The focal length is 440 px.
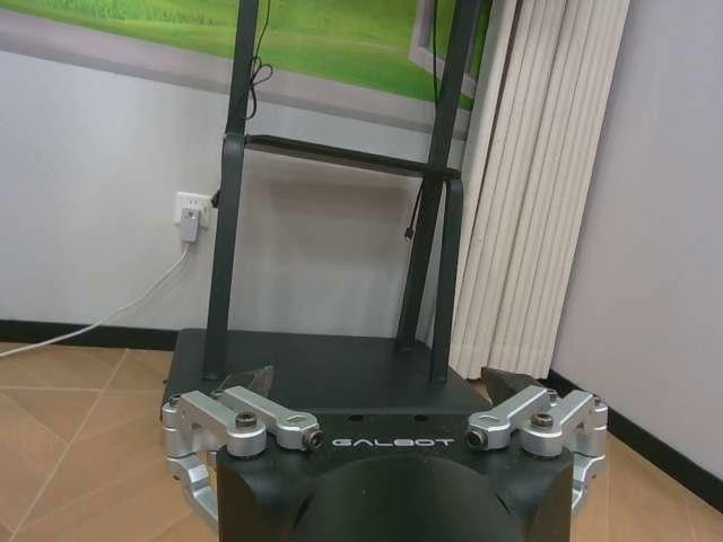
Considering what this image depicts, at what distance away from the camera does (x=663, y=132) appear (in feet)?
3.53

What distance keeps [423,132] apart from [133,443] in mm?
1030

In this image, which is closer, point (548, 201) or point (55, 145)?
point (55, 145)

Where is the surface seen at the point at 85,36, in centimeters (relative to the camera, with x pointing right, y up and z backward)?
(-61.4, 54.4, -100.7)

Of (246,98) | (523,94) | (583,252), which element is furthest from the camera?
(583,252)

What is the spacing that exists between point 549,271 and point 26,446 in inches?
50.30

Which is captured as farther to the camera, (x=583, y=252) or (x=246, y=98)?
(x=583, y=252)

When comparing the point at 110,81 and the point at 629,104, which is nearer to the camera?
the point at 110,81

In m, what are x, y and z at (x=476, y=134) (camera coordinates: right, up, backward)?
(0.325, 0.371, -1.172)

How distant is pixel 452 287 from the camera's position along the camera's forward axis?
1.06 metres

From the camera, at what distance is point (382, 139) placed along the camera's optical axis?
1.23 meters

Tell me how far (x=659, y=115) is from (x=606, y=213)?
26.9 centimetres

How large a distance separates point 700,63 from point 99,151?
1.43 meters

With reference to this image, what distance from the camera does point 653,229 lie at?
1.08 metres

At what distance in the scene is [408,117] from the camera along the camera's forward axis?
4.032 ft

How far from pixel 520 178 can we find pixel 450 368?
54.5cm

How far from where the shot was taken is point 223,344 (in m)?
0.91

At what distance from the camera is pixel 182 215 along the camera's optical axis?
111.8 cm

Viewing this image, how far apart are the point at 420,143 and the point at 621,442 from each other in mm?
945

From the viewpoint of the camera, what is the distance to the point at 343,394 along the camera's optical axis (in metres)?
0.94

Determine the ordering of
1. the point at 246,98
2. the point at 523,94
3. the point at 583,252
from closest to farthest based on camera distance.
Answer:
the point at 246,98 < the point at 523,94 < the point at 583,252

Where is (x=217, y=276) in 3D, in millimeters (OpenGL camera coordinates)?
(-276, -4, -897)

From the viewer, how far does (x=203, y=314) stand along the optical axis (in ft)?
3.97
